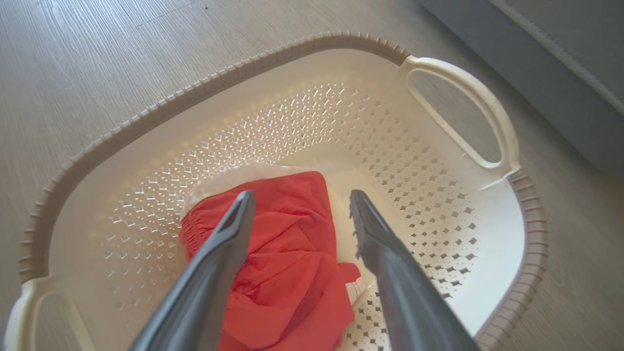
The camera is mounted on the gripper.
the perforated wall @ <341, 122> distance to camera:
0.265 m.
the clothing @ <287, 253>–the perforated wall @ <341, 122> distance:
0.149 m.
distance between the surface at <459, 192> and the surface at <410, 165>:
0.051 m.
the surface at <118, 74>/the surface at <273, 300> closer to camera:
The surface at <273, 300>.
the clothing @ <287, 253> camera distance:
0.234 m.
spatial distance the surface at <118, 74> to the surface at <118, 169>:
0.300 m.
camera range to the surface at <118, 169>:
0.168 m.
